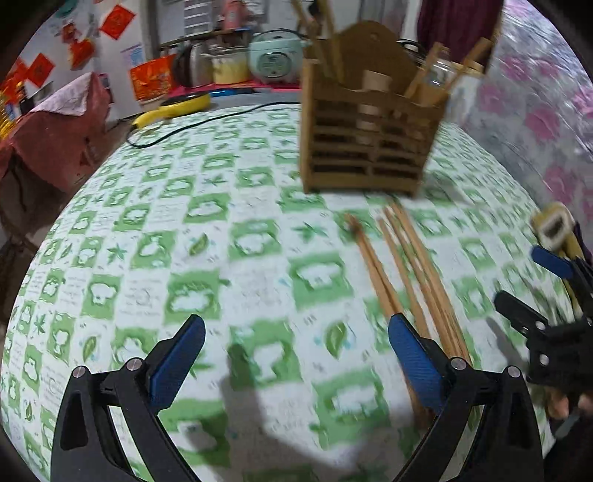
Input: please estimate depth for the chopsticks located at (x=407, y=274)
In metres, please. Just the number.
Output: 0.171
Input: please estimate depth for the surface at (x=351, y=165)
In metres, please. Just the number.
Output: 0.214
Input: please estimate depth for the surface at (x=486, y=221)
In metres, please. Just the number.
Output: 0.232
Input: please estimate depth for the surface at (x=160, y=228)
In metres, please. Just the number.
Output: 0.189
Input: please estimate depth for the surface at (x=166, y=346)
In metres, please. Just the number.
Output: 0.078
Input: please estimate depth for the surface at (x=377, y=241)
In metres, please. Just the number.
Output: 0.195
